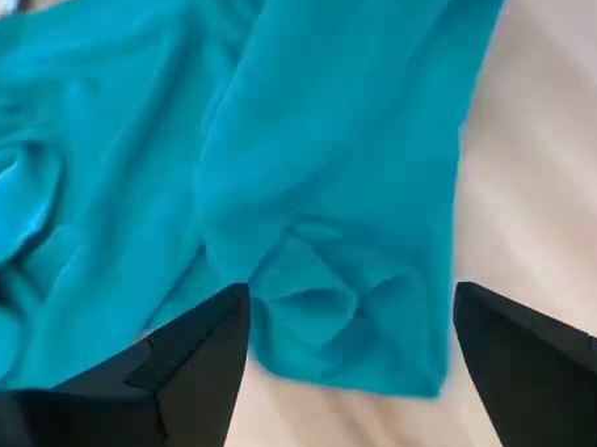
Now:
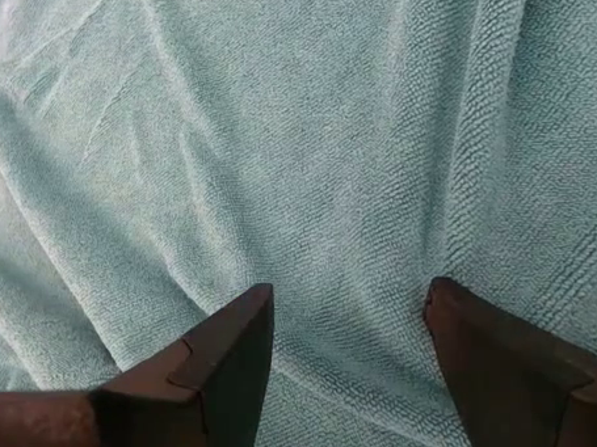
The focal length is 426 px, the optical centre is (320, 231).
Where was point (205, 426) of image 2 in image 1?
on the gripper
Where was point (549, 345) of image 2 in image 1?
on the gripper
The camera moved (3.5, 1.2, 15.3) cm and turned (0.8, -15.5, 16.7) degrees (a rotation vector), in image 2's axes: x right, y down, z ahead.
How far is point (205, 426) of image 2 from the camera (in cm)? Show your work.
Match in image 1: it moves with the camera, so can't triangulate
Estimated depth ≈ 5.6 cm
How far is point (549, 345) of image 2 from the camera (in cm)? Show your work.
Match in image 1: it moves with the camera, so can't triangulate
Estimated depth ≈ 7.0 cm
